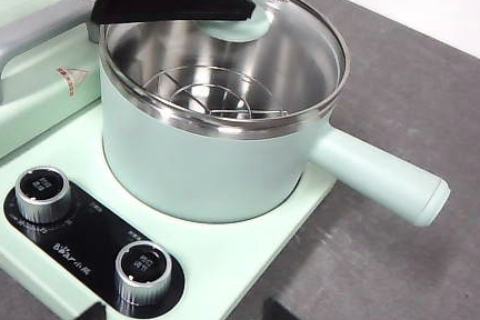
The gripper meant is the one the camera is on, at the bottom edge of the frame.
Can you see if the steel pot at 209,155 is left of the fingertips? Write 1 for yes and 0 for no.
0
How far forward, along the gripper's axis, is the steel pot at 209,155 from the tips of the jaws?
173 mm.
